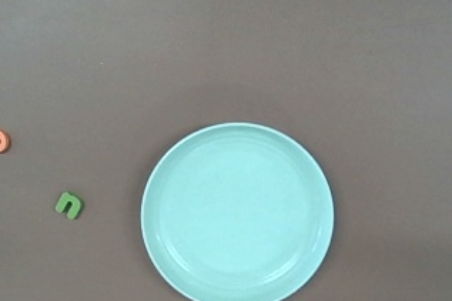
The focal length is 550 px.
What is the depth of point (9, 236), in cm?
60.1
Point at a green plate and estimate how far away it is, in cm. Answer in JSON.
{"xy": [237, 217], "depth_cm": 58.6}
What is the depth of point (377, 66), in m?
0.555
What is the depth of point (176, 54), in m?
0.557
